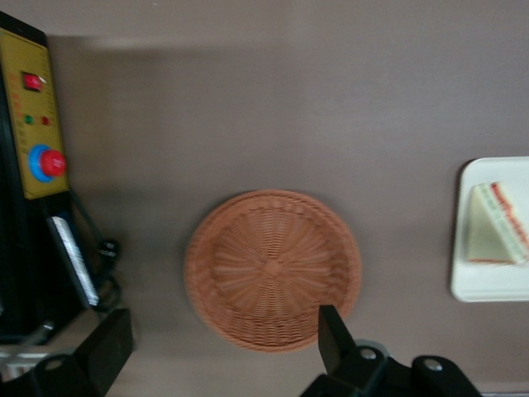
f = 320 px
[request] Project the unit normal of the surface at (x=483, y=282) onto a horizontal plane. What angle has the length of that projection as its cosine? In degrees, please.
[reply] 89
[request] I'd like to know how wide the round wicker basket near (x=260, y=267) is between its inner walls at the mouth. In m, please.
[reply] 0.274
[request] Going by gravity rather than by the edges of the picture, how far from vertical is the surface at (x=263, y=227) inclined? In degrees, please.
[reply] 88
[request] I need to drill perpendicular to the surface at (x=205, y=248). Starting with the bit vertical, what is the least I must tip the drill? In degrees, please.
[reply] 56
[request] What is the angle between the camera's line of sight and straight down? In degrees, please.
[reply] 10
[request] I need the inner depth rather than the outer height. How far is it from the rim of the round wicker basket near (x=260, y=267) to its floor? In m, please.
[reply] 0.044
